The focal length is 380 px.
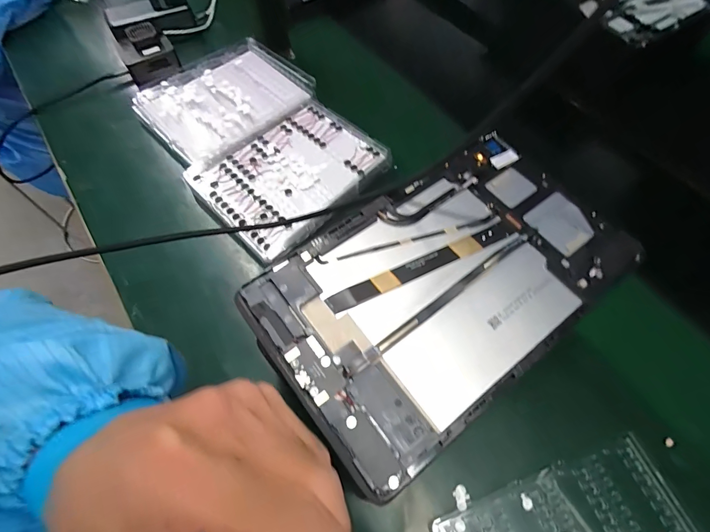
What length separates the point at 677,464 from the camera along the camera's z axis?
0.50 m

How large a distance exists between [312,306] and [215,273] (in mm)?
249

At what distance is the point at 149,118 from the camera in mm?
546

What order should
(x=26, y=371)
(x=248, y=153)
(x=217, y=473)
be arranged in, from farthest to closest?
1. (x=248, y=153)
2. (x=26, y=371)
3. (x=217, y=473)

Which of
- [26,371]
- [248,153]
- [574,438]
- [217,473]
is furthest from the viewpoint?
[248,153]

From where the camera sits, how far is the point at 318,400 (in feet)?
0.69

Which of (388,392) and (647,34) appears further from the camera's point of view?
(647,34)

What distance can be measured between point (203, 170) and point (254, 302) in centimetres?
32.2

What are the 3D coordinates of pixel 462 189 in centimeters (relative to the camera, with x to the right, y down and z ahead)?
(8.1, -5.8, 28.7)

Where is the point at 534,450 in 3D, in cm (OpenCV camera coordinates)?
(16.6, 17.1, 34.9)

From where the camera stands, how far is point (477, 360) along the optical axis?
0.23m

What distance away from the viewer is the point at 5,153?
3.110 feet

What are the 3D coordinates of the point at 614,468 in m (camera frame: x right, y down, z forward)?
(0.239, 0.186, 0.346)

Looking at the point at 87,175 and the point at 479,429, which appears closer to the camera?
the point at 479,429

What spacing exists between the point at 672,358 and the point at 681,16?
1.639ft

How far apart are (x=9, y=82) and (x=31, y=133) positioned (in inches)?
8.05

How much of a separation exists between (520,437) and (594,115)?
1.598ft

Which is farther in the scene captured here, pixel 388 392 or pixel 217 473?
pixel 388 392

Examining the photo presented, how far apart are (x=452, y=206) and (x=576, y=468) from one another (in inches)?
10.69

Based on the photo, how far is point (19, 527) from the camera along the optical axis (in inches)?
7.64

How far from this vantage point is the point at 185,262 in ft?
1.45

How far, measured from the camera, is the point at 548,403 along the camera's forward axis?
1.189 feet

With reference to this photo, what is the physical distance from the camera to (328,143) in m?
0.51
